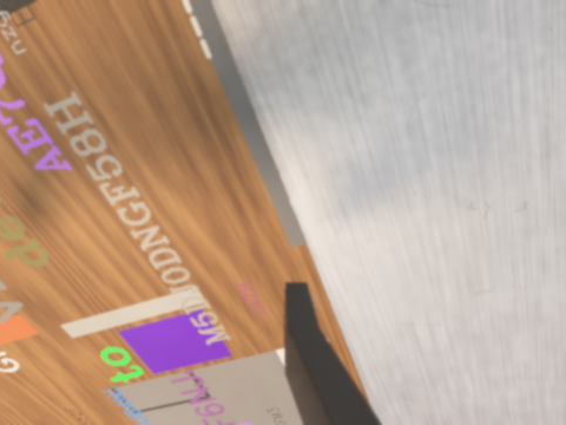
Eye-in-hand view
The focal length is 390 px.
> Should you shift left or right to be lined up with point (35, 300)?
left
> Should you shift left or right to be lined up with point (296, 151)?
right
> Should you shift left or right to be lined up with point (114, 401)?
left
